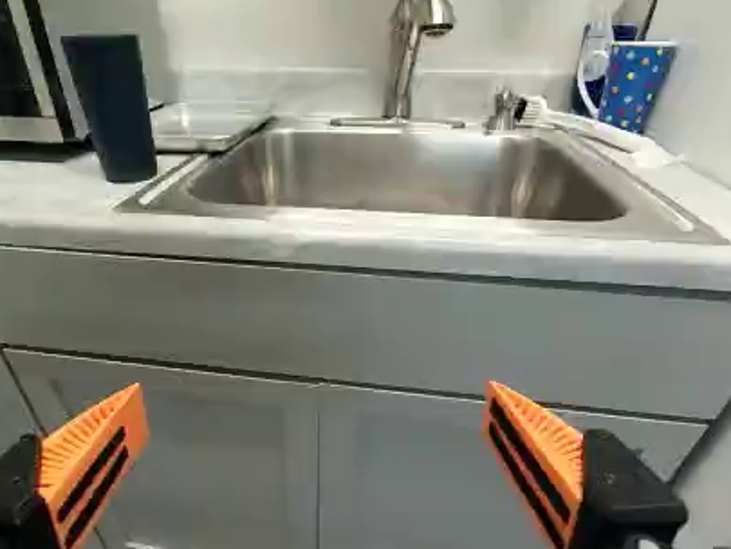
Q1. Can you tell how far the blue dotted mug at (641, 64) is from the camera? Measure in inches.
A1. 26.1

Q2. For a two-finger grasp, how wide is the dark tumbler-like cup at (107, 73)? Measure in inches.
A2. 3.0

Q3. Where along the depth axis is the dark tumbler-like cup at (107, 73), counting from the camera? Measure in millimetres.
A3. 500

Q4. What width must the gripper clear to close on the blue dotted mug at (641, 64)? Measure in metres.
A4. 0.084

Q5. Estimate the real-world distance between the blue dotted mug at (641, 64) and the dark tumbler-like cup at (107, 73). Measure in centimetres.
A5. 77.9

